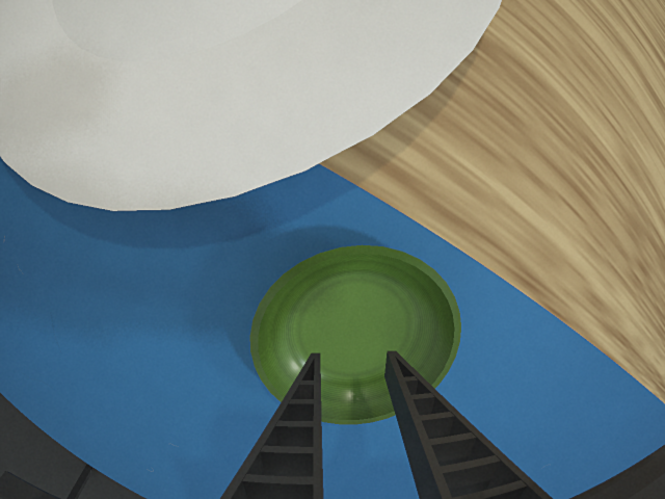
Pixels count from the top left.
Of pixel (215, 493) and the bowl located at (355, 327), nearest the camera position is the bowl located at (355, 327).
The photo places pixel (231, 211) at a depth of 4.7 inches.
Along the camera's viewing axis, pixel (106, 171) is 3.8 inches out.
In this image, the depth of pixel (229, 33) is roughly 3.8 inches.
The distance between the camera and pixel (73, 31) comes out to 3.5 inches.
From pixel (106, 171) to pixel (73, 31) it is 3.0 inches.
